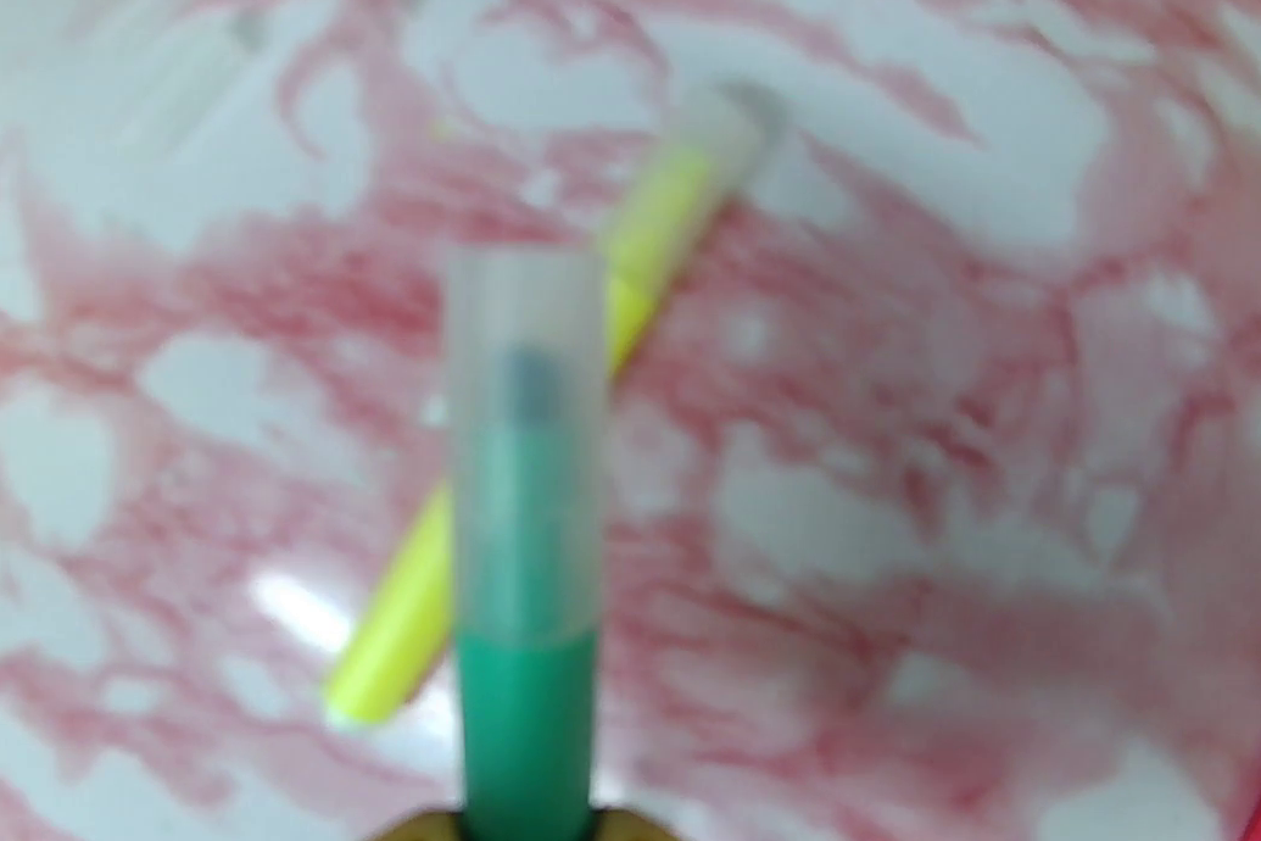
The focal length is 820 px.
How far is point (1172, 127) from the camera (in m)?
0.10
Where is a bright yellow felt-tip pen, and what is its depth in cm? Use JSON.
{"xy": [720, 133], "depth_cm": 13.2}
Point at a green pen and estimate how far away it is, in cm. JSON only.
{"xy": [525, 310], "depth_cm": 6.7}
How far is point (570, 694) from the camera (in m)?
0.07
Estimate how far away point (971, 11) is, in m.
0.12
